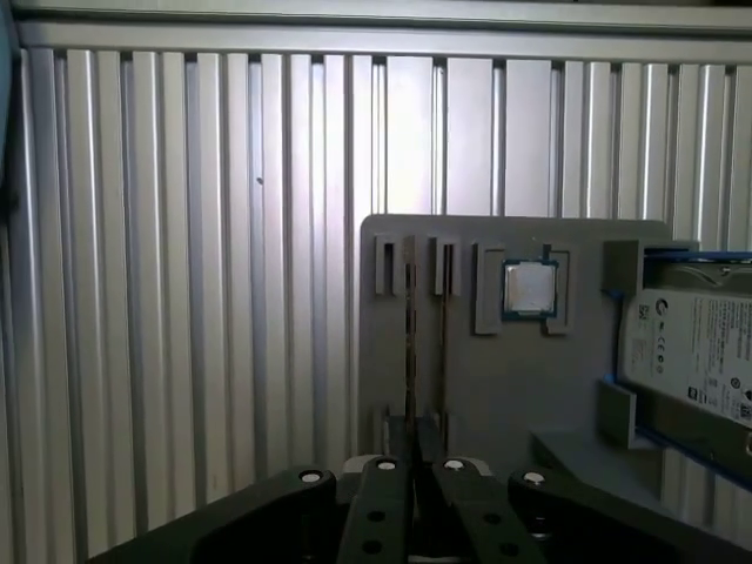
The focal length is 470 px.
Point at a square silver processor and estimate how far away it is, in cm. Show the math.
Position in the image: (529, 281)
Endpoints: (529, 262), (529, 314)
Size in the image = 314 - 262 = 52 px
Actual size ≈ 3.2 cm
Distance = focal length * actual size / size in the image = 470 * 3.2 / 52 = 28.9 cm
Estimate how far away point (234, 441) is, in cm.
30.6
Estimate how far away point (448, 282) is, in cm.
28.1
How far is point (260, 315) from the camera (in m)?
0.302
